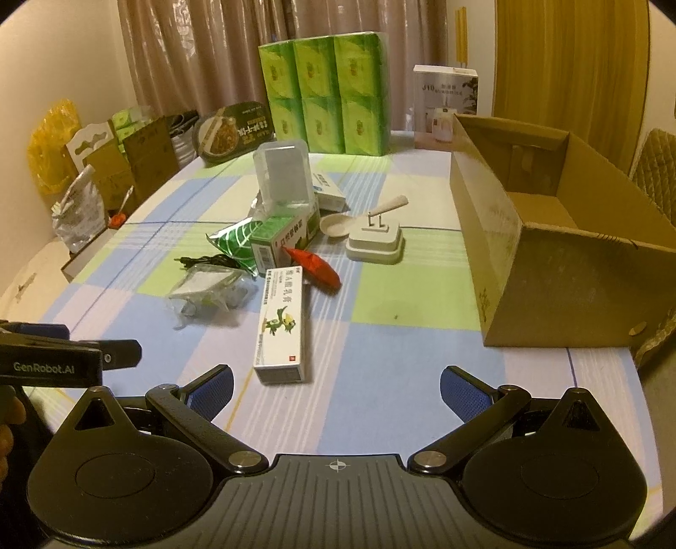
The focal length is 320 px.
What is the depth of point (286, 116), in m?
0.593
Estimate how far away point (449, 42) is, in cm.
98.0
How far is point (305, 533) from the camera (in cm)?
3.9
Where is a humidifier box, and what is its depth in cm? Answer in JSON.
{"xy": [444, 105], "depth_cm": 52.8}
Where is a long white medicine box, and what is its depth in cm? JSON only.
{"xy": [282, 321], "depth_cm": 27.1}
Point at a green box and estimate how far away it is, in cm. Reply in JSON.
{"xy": [282, 238], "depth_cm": 33.6}
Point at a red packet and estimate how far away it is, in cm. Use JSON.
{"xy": [314, 268], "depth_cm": 31.4}
